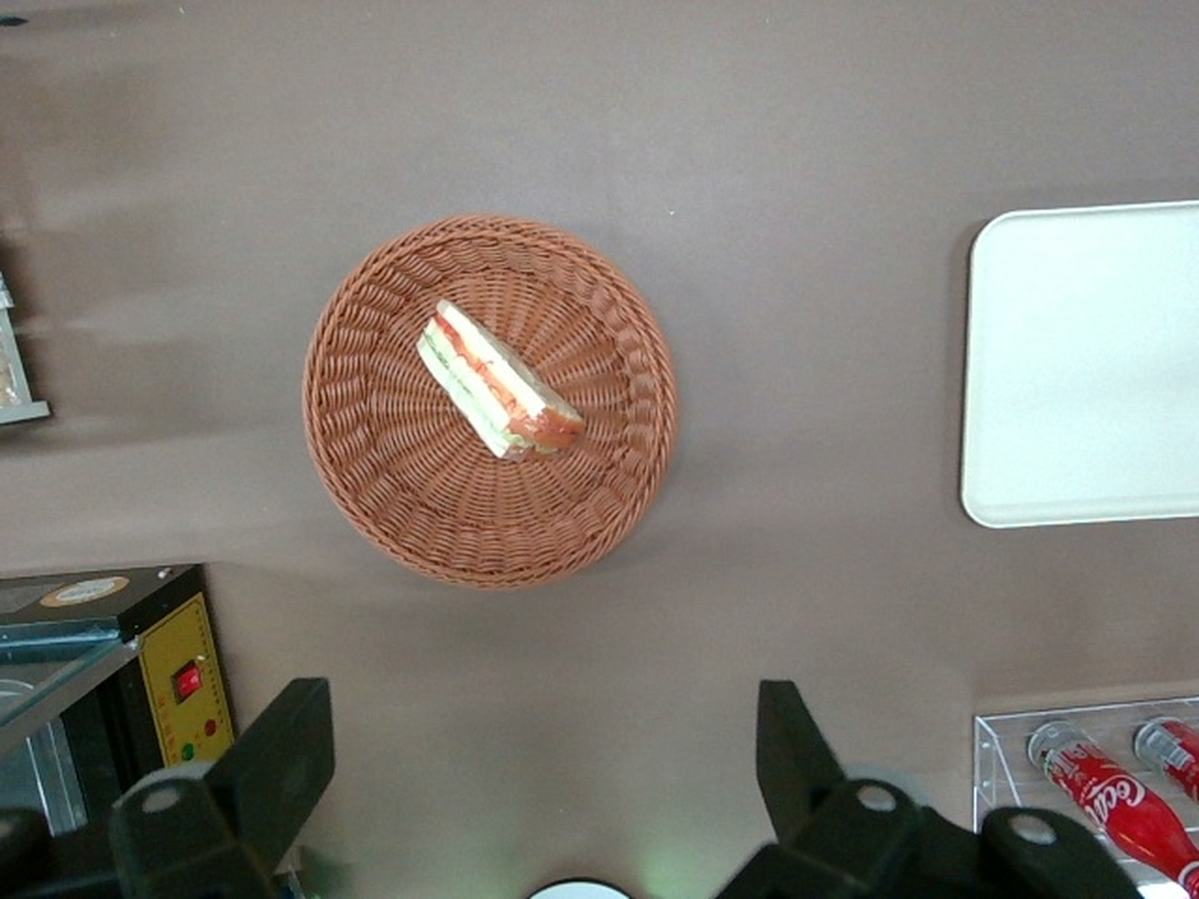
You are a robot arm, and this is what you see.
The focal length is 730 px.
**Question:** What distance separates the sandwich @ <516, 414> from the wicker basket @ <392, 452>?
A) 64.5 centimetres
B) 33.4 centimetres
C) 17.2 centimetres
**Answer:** C

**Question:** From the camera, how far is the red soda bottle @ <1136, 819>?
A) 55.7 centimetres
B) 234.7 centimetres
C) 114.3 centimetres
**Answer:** A

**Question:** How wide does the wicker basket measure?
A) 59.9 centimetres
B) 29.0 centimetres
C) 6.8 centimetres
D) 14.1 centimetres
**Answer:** B

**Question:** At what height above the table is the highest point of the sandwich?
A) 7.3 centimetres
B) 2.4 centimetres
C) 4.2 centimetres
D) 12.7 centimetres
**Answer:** D

